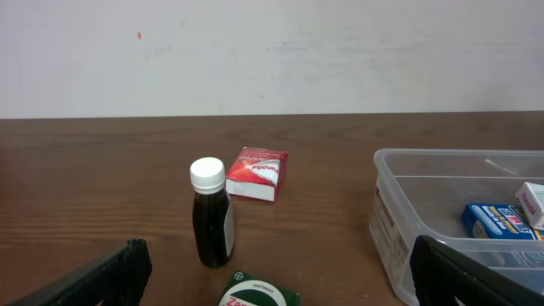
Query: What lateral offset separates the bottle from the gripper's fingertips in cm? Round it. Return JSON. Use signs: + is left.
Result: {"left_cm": 6}
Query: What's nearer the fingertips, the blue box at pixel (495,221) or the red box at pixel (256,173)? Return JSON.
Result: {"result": "red box"}
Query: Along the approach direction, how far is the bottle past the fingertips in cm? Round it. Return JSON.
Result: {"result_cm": 13}
